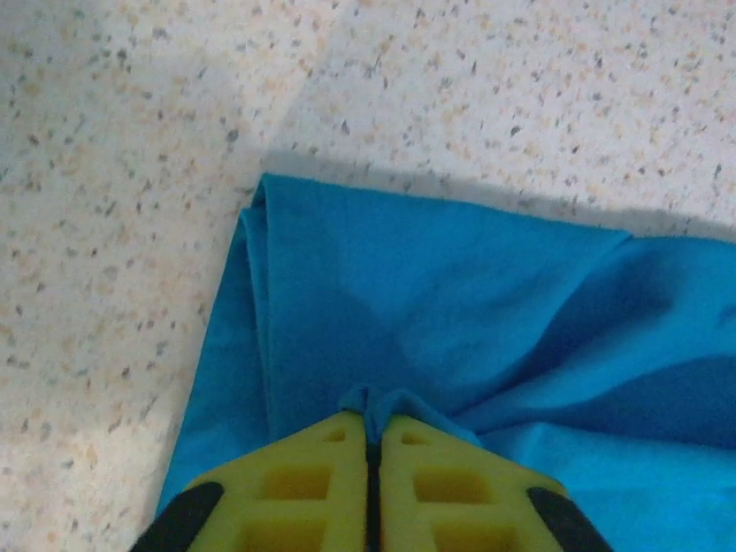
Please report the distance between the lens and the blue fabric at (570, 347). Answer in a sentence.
From the viewpoint of this photo, the blue fabric at (570, 347) is 14.0 cm away.
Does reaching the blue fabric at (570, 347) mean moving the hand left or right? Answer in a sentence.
Measured against the claw, the blue fabric at (570, 347) lies right.
